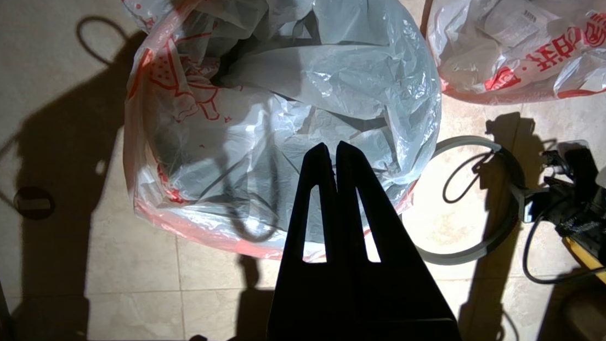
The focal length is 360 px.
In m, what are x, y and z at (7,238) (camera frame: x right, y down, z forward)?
(-0.507, 0.117, 0.597)

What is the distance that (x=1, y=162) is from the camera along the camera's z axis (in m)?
0.561

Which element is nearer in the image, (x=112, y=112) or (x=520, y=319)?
(x=112, y=112)

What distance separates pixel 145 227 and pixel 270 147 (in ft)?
1.189

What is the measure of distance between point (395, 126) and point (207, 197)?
0.184m

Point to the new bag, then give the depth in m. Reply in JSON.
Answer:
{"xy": [301, 112], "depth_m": 0.363}

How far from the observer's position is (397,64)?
0.303 m

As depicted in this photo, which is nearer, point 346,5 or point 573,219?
point 346,5

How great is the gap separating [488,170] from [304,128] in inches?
17.79

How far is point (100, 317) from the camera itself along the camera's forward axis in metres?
0.661

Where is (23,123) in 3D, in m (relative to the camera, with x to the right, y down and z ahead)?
(-0.440, -0.074, 0.549)

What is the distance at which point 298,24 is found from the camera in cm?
31.8

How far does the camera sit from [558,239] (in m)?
0.736

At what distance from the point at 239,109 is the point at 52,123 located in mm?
391

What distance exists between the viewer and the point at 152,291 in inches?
25.92

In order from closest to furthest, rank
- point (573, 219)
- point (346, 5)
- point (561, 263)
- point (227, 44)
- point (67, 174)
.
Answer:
point (346, 5) < point (227, 44) < point (573, 219) < point (67, 174) < point (561, 263)

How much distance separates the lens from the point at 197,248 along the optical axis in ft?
2.112

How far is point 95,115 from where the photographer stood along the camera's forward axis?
55.7cm
